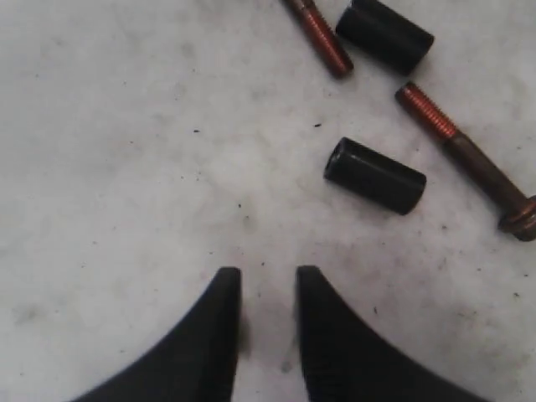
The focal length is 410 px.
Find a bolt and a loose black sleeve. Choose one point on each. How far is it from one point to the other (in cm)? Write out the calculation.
Bolt: pixel (469, 160), depth ≈ 15.8 cm
Loose black sleeve: pixel (375, 176), depth ≈ 14.9 cm
Offset across the image ≈ 3.9 cm
Depth offset = 15.8 − 14.9 = 0.9 cm
Straight-line distance = √(offset across the image² + depth offset²) = √(3.9² + 0.9²) = 4.0 cm
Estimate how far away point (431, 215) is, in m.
0.163
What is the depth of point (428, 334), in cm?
16.2
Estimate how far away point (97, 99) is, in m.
0.159
